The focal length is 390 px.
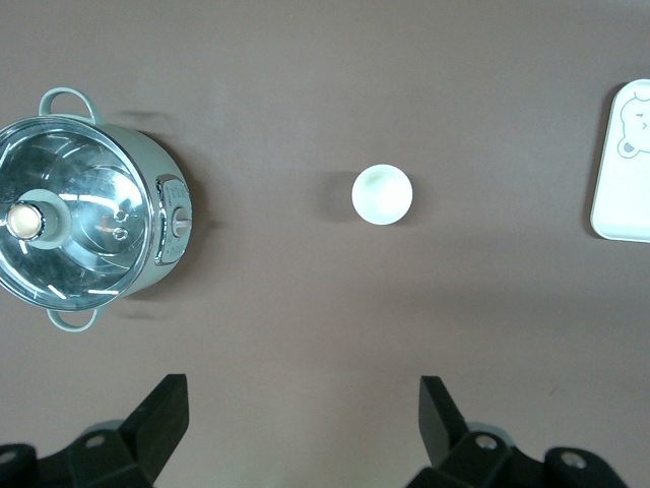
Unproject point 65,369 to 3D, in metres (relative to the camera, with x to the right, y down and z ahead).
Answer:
(-0.450, 0.207, 0.668)

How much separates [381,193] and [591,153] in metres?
0.314

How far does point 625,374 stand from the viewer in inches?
23.96

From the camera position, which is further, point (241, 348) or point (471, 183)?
point (241, 348)

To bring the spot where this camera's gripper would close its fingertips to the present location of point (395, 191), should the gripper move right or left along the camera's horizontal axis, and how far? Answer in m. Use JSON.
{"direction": "right", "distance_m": 0.099}

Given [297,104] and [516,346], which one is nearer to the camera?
[297,104]

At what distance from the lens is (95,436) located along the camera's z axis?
11.0 centimetres

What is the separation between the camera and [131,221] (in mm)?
551

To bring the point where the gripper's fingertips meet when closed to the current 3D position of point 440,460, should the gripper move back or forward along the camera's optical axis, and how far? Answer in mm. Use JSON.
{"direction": "back", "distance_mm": 42}

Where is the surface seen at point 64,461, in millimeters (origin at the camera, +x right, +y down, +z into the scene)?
(-70, 57, 104)

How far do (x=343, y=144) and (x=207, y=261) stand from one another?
0.912 ft

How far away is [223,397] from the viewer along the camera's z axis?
658 mm

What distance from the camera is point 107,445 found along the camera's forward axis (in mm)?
106

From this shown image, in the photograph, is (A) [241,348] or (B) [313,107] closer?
(B) [313,107]

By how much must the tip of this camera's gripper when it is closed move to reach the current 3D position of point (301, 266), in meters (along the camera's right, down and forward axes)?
(-0.032, -0.034, 0.449)

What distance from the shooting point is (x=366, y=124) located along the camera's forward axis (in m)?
0.573

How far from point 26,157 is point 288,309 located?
0.403 metres

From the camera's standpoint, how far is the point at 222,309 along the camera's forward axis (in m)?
0.633

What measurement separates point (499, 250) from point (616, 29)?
33.5 cm

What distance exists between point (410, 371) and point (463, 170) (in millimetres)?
323

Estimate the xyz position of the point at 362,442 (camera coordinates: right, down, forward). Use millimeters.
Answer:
(57, 325, 656)

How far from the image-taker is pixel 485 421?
0.635 m

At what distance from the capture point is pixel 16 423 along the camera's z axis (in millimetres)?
690

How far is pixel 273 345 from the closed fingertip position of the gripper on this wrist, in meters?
0.488

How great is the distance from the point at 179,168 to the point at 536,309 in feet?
1.934
